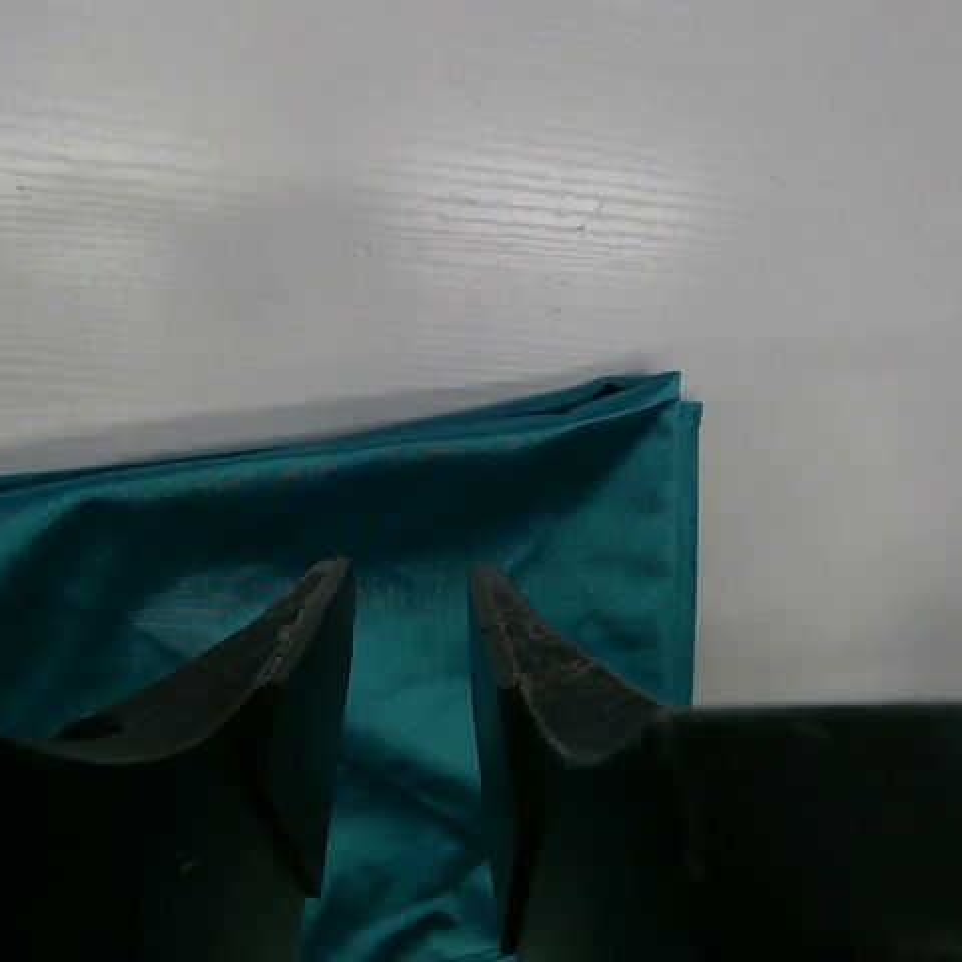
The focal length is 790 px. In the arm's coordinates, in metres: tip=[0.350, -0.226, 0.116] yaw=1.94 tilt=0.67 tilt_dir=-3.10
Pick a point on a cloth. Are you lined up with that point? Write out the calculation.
Cloth: pixel (39, 596)
Going straight down, the gripper lands at: (339, 465)
Error right in the picture ≈ -0.089 m
Error up in the picture ≈ -0.031 m
Picture right, in the arm's axes = (cos(yaw), sin(yaw)) = (cos(1.94), sin(1.94)) = (-0.361, 0.933)
Picture up, in the arm's axes = (-sin(yaw), cos(yaw)) = (-0.933, -0.361)
Move = error right × picture right + error up × picture up = -0.089 × (-0.361, 0.933) + (-0.031) × (-0.933, -0.361) = (0.061, -0.072) m
Target = tip + move = (0.350, -0.226) + (0.061, -0.072) = (0.411, -0.298) m
Length of the move = √(0.061² + (-0.072)²) = 0.094 m
Lined up (within 0.02 m)? 0.094 ≥ 0.02, so no
